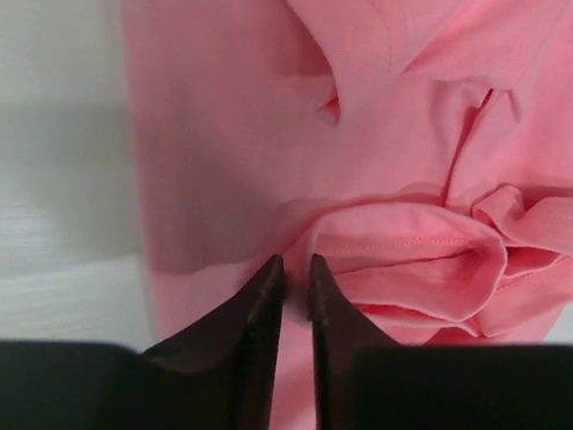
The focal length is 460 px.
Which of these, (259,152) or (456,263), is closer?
(259,152)

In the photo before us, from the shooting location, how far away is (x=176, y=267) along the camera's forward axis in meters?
0.15

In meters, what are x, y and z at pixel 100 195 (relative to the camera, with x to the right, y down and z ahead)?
(-0.050, -0.005, 0.127)

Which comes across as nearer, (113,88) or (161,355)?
(161,355)

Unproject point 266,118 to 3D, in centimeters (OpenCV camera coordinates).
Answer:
(-0.6, -2.8, 13.4)

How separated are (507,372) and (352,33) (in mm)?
97

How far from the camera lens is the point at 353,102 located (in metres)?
0.12

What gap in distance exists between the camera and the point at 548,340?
1.056 ft

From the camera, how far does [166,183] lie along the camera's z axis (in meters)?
0.13

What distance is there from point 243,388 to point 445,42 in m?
0.11

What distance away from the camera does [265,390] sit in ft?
0.29

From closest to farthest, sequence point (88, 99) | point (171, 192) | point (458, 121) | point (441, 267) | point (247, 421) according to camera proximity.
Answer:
1. point (247, 421)
2. point (88, 99)
3. point (171, 192)
4. point (458, 121)
5. point (441, 267)

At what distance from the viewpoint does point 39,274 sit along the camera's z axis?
0.432 ft

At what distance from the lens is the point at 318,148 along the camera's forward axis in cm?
14.6

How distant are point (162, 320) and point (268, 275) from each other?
0.05 meters

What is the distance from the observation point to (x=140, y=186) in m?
0.13

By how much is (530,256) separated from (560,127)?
0.06 meters

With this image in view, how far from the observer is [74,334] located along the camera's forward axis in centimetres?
14.6

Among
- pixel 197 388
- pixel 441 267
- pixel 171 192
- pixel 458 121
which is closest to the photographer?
pixel 197 388

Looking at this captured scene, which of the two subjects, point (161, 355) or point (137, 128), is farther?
point (137, 128)

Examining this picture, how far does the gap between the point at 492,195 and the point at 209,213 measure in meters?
0.12

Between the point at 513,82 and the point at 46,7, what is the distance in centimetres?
13.0

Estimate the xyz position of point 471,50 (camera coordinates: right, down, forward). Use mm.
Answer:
(55, -49, 132)
